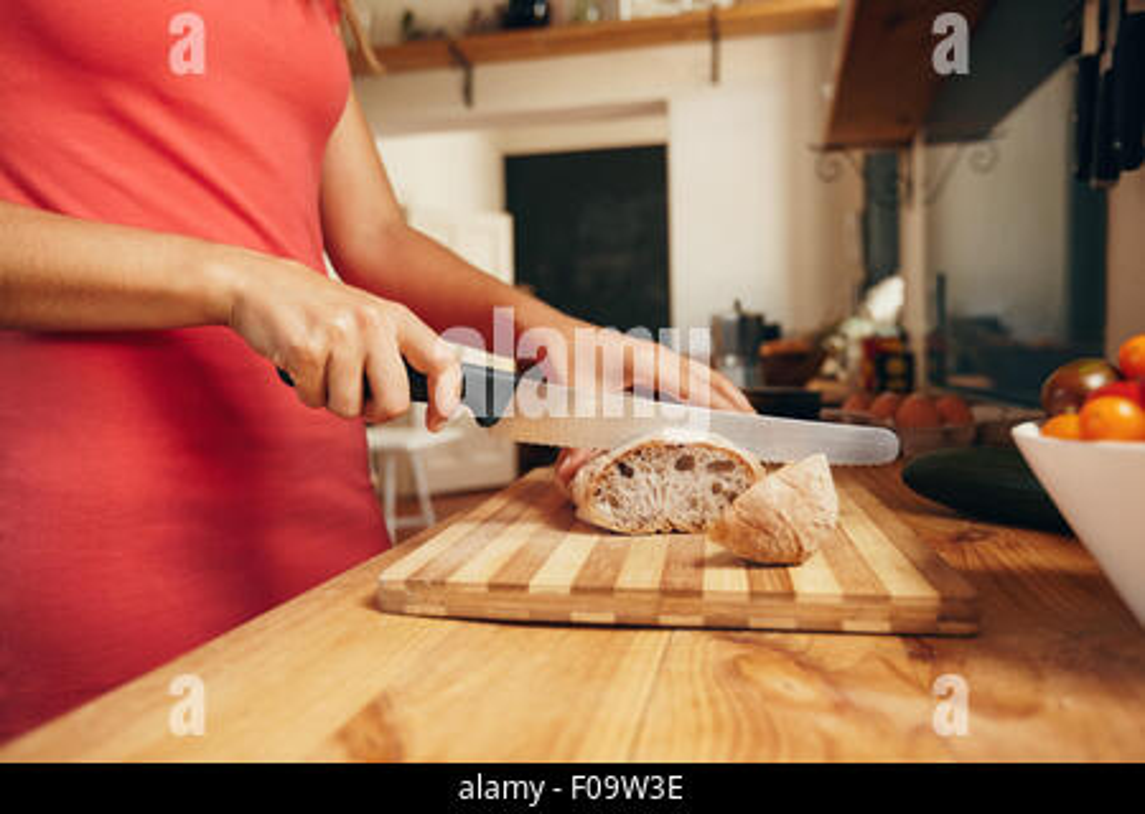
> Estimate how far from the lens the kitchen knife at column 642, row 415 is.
That's 60.0 centimeters.
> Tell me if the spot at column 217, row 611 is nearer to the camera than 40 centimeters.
Nope.
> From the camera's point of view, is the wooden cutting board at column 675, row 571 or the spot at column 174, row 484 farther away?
Probably the spot at column 174, row 484.
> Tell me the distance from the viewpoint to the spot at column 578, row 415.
The camera is 59.5 centimeters from the spot at column 578, row 415.
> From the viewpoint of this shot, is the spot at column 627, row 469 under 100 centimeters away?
Yep.
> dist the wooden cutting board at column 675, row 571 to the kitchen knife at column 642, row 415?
roughly 14.4 centimeters
